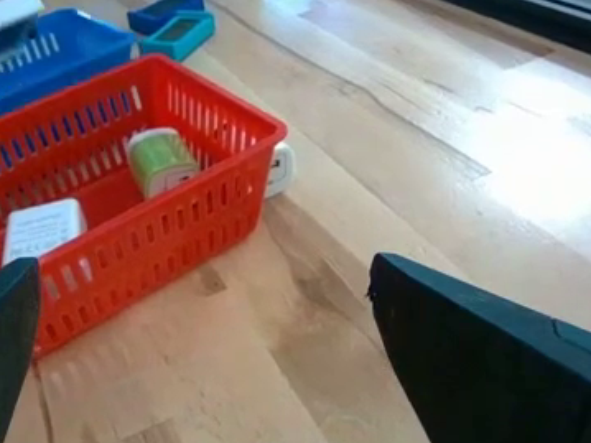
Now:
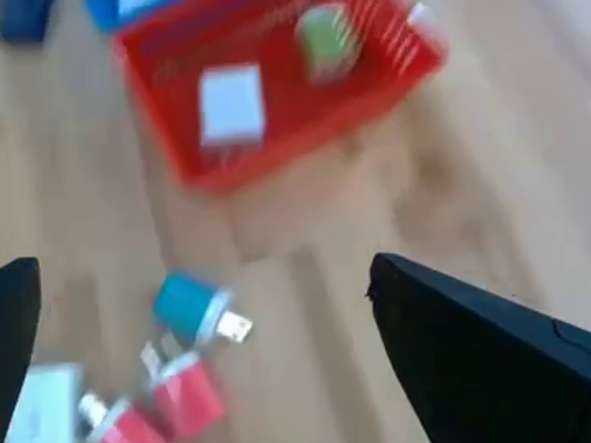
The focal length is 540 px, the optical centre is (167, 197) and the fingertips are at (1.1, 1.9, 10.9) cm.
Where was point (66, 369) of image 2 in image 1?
out of view
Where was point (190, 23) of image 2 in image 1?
out of view
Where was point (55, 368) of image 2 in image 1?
out of view
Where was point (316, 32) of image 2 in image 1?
[146, 150]
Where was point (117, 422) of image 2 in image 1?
out of view
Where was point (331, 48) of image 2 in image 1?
[165, 162]
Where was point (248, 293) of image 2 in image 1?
out of view
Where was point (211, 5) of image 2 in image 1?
[16, 132]
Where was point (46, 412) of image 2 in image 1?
out of view
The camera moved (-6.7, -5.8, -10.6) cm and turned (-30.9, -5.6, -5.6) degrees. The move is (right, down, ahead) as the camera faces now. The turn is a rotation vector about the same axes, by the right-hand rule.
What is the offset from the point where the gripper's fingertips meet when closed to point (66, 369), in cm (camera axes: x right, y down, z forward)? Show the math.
Match in image 1: out of view, so can't triangulate
Depth ≈ 29.1 cm
Right of the camera = (x - centre x) × depth / focal length = (66 - 167) × 29.1 / 540 = -5.4 cm
Down from the camera = (y - centre y) × depth / focal length = (369 - 197) × 29.1 / 540 = 9.3 cm
Offset = (right, down, depth) - fingertips = (-5.4, 9.3, 29.1) - (1.1, 1.9, 10.9) = (-6.5, 7.4, 18.2) cm
Between the fingers? no
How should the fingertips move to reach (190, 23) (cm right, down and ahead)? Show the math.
Match in image 1: out of view, so can't triangulate
Depth ≈ 33.7 cm
Right of the camera = (x - centre x) × depth / focal length = (190 - 167) × 33.7 / 540 = 1.4 cm
Down from the camera = (y - centre y) × depth / focal length = (23 - 197) × 33.7 / 540 = -10.9 cm
Offset = (right, down, depth) - fingertips = (1.4, -10.9, 33.7) - (1.1, 1.9, 10.9) = (0.3, -12.8, 22.8) cm
Between the fingers? no
